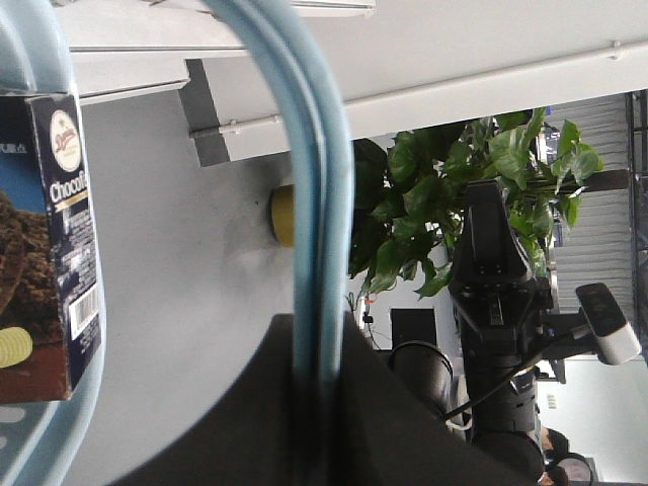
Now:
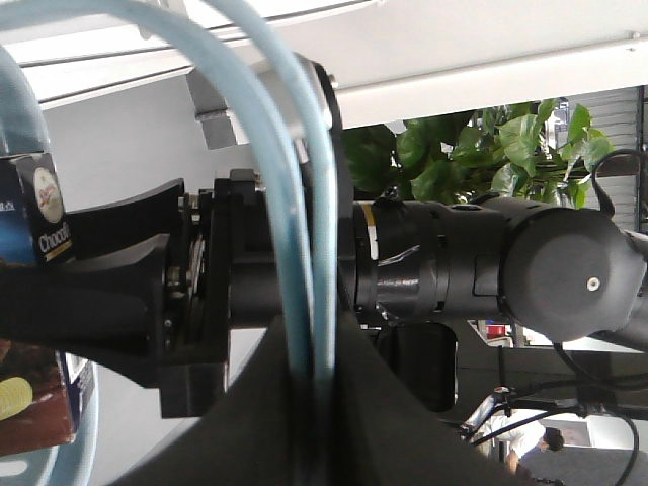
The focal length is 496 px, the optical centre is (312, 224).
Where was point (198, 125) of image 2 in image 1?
[192, 142]
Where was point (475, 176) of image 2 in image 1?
[467, 192]
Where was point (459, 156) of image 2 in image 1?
[450, 169]
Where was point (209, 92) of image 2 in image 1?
[202, 108]
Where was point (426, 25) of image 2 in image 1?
[414, 40]
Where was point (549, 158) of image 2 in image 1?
[539, 174]
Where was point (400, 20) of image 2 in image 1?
[388, 36]
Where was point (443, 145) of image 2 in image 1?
[435, 161]
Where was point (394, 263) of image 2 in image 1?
moved
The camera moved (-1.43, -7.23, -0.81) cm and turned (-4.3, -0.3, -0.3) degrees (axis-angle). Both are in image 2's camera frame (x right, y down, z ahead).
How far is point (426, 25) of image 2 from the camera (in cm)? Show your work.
In image 1: (414, 40)
Lens distortion: small
Without the rotation = (414, 40) rotated by (4.3, 0.3, 0.3) degrees = (421, -3)
Disparity in y = -3 - 25 = -28 px
Pixels from centre = -3 - 224 = -227 px
Depth = (focal length × move down - pixels from centre × move ahead) / disparity = (496 × (-7.23) - (-227) × (-0.81)) / (-28) = (-3586.08 - 183.87) / (-28) = -3769.95 / (-28) = 134.6 cm
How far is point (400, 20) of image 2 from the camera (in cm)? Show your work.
In image 1: (388, 36)
Lens distortion: small
Without the rotation = (388, 36) rotated by (4.3, 0.3, 0.3) degrees = (394, -8)
Disparity in y = -8 - 20 = -28 px
Pixels from centre = -8 - 224 = -232 px
Depth = (focal length × move down - pixels from centre × move ahead) / disparity = (496 × (-7.23) - (-232) × (-0.81)) / (-28) = (-3586.08 - 187.92) / (-28) = -3774 / (-28) = 134.8 cm
